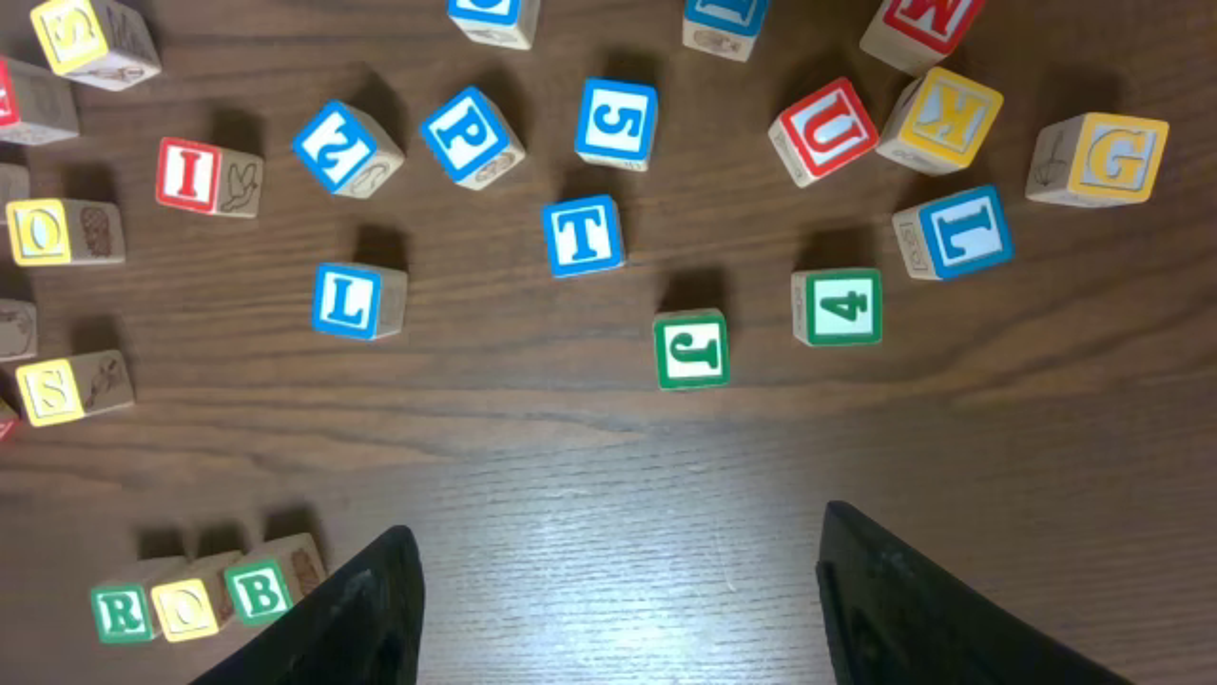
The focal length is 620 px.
### Shifting the green cube at (833, 295) which way, right or left in the camera view, would widen the horizontal gap between it and the green-edged block at (124, 619)?
Right

### If a box is put right beside the green-edged block at (124, 619) on its right-hand side in the picture, is it horizontally closer to the green cube at (833, 295) than the green-edged block at (124, 619) is?
Yes

